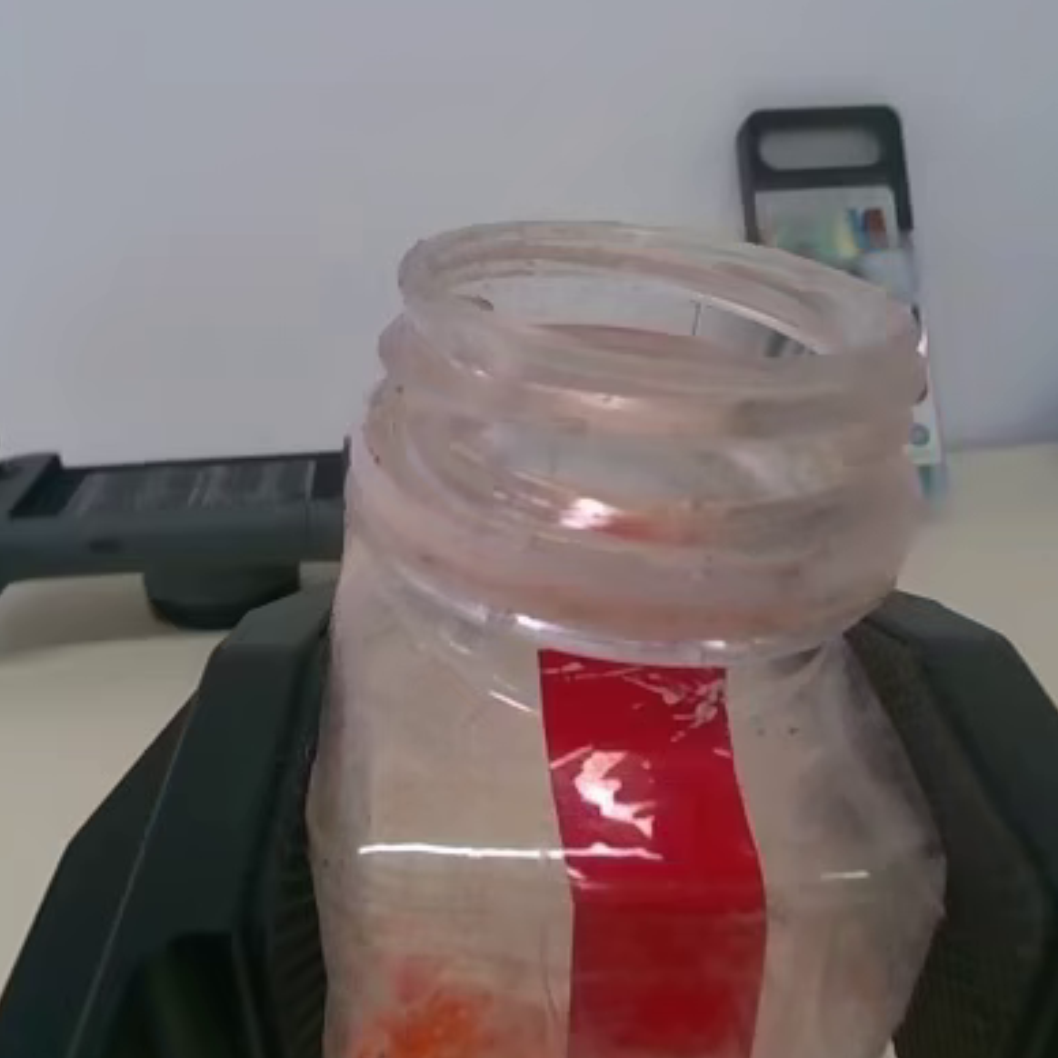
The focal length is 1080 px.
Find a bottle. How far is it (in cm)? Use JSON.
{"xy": [631, 863], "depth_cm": 6.3}
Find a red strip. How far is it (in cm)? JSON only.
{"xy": [647, 797], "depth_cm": 6.6}
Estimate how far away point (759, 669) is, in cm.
7.2
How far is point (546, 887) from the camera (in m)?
0.063
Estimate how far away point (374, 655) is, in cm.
7.4
